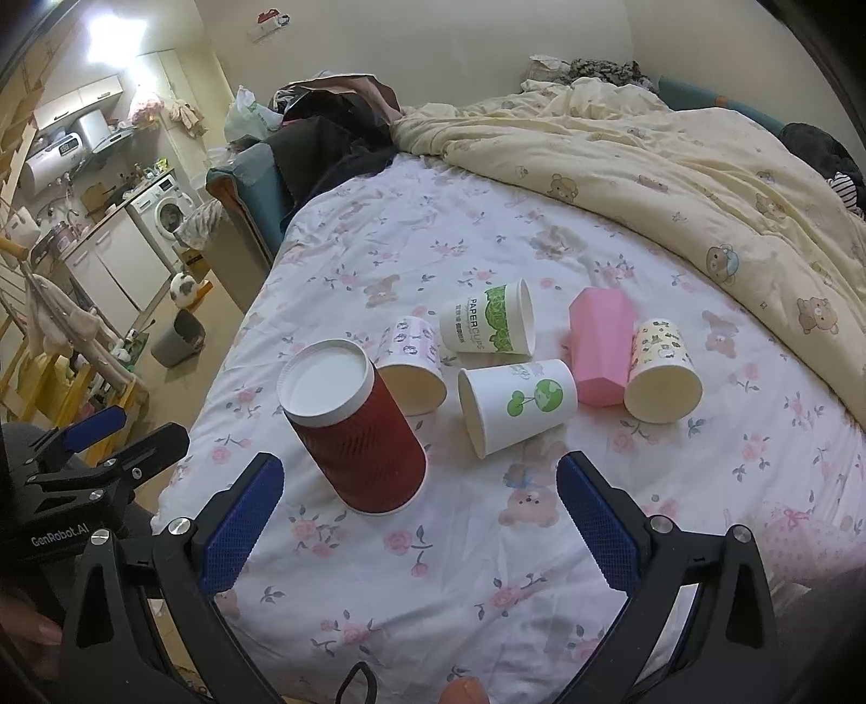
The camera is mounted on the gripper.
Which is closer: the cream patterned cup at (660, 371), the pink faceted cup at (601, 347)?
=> The cream patterned cup
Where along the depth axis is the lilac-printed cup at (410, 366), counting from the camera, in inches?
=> 10.3 inches
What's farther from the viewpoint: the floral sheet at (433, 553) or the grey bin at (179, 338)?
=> The grey bin
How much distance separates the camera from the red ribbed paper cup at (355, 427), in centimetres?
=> 17.8 centimetres
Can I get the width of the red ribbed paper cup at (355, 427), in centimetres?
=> 6.2 centimetres
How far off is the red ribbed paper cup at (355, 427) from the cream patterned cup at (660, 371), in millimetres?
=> 221 millimetres
